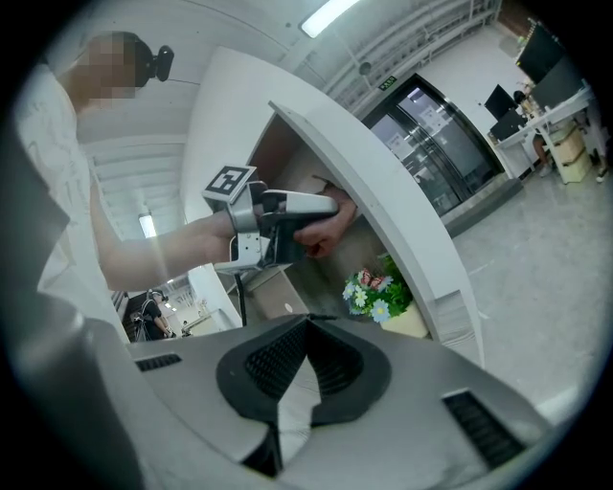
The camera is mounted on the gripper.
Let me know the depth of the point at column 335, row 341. 72 millimeters
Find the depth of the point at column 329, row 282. 462 millimeters
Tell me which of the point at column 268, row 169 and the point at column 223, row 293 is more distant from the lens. The point at column 223, row 293
